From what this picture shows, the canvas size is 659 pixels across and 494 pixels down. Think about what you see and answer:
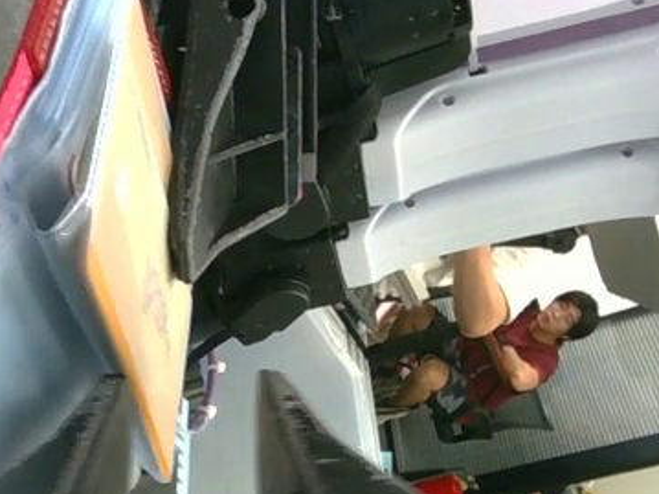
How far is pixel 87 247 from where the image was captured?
12.5 cm

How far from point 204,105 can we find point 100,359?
0.270 ft

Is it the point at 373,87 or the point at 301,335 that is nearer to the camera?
the point at 373,87

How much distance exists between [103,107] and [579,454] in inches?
176.01

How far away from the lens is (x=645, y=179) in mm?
427

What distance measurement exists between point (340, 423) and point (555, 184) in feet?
1.678

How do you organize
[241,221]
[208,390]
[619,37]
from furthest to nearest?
[208,390] → [619,37] → [241,221]

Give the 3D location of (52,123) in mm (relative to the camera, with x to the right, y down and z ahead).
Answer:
(-47, -21, 131)

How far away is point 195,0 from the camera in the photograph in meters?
0.215

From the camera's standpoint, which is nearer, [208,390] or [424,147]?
[424,147]

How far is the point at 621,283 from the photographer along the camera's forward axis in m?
1.197

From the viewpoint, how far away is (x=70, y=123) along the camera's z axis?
133 mm

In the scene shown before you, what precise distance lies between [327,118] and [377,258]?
0.353 feet

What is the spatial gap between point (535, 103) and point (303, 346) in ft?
1.659

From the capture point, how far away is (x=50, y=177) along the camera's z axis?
4.93 inches

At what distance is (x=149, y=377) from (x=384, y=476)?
73mm

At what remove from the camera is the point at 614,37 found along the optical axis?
0.380m

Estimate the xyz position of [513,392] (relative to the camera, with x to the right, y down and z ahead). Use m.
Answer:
(0.837, 0.682, 3.852)

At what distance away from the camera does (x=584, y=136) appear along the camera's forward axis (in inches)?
15.67

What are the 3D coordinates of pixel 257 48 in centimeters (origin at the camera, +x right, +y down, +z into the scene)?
(-2.2, -5.9, 24.1)

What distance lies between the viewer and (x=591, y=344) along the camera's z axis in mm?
4453

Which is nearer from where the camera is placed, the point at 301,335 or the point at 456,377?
the point at 301,335

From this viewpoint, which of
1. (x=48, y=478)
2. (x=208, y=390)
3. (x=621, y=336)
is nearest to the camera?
(x=48, y=478)
